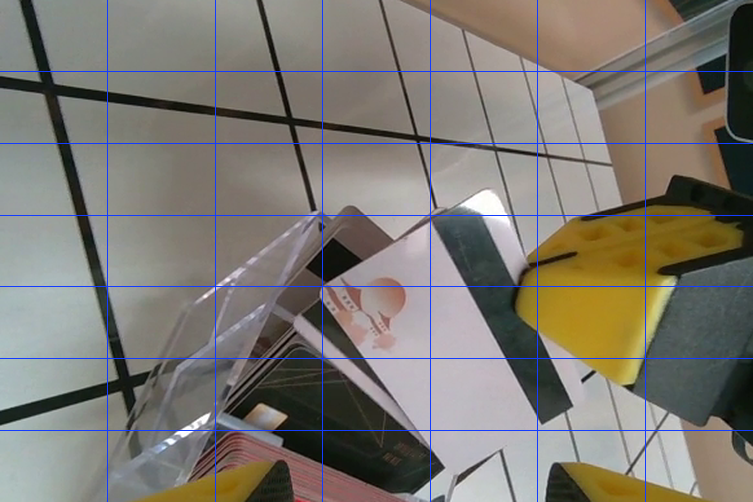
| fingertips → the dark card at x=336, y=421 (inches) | 2.9 |
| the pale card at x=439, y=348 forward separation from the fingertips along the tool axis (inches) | 2.3 |
